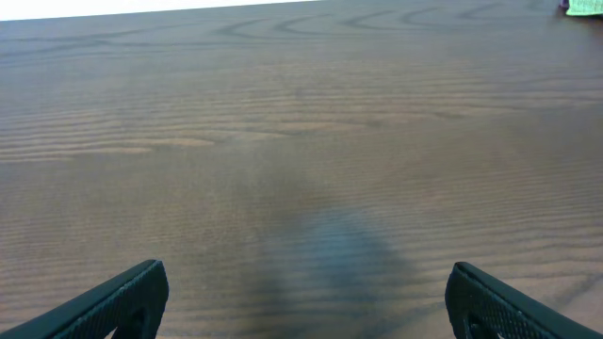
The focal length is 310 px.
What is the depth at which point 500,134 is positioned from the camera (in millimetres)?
316

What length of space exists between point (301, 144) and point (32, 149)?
0.886 feet

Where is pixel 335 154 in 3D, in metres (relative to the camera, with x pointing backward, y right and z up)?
(-0.296, 0.031, 0.015)

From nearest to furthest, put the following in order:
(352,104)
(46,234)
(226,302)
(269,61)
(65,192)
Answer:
(226,302), (46,234), (65,192), (352,104), (269,61)

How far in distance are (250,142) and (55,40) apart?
0.39 meters

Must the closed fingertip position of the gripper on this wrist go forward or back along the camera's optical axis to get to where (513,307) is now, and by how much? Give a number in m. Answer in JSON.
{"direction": "back", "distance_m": 0.029}

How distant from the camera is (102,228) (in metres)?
0.24

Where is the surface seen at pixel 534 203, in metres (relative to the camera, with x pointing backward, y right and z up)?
(-0.259, 0.197, -0.029)

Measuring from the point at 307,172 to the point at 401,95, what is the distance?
0.16 m

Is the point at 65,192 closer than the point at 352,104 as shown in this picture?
Yes

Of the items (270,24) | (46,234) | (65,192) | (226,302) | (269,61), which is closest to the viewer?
(226,302)

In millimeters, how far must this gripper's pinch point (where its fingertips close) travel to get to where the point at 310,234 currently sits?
146

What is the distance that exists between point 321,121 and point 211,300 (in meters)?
0.20

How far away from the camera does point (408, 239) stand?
9.35 inches

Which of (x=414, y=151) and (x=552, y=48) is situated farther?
(x=552, y=48)

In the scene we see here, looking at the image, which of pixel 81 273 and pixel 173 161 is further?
pixel 173 161

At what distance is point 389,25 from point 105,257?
480 millimetres

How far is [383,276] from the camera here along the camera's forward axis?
218mm

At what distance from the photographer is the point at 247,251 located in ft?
0.76

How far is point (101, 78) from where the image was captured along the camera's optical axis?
386 mm

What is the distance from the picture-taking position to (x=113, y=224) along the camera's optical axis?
247mm

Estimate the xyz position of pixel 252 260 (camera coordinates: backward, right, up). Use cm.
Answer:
(-22.7, -3.8, -6.7)

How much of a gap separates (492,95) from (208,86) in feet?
1.12

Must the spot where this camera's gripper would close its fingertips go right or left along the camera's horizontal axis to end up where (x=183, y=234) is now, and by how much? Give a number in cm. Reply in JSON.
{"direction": "left", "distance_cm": 9.4}

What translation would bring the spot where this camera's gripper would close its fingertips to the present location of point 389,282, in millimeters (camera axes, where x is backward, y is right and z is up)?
(-121, 62, -46)

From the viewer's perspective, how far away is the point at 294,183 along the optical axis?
274 millimetres

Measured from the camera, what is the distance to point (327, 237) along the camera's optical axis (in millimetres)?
239
